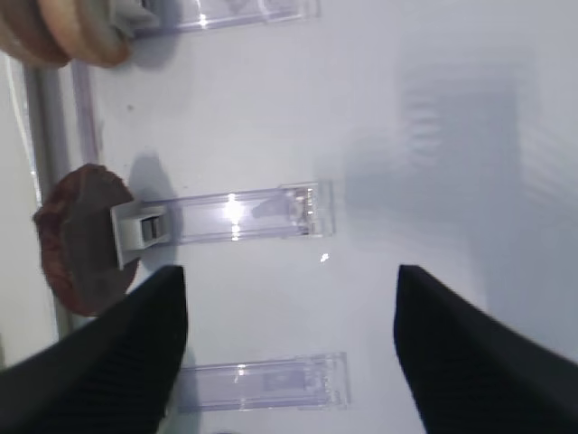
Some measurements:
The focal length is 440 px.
### is the spot at 564,306 closer than 43 cm to the camera
(A) Yes
(B) No
A

### What distance is the spot at 307,375 from the camera at?
(A) 32.4 cm
(B) 15.7 cm
(C) 67.0 cm
(D) 7.6 cm
A

### Which is closer to the camera if you compare the spot at 323,344 and the spot at 121,19?
(A) the spot at 121,19
(B) the spot at 323,344
A

### Between the spot at 359,357 and the spot at 323,344, what's the distance?
(A) 1.7 cm
(B) 4.4 cm
(C) 2.7 cm
(D) 7.1 cm
C

